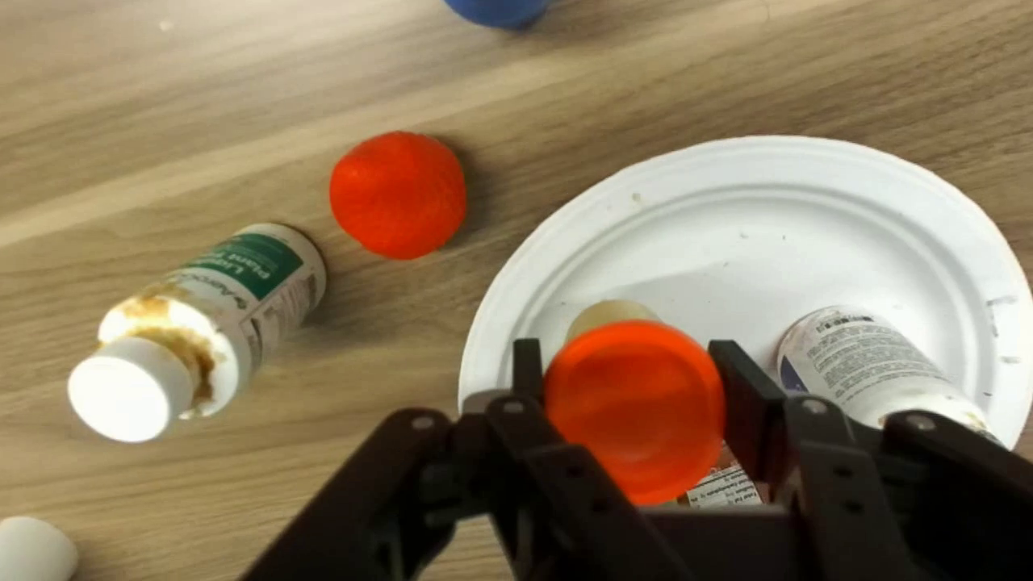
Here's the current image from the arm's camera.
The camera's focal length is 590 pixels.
**What's the minimum gripper opening that fits around the orange ball located at [400, 195] in cm? Roughly is fine.**
4 centimeters.

**Can you tell how far the lid located at [633, 412] is from the camera in cm? Roughly is fine.**
16 centimeters.

**What's the depth of the orange ball located at [400, 195] in this frame in cm? Roughly is fine.**
18 centimeters.

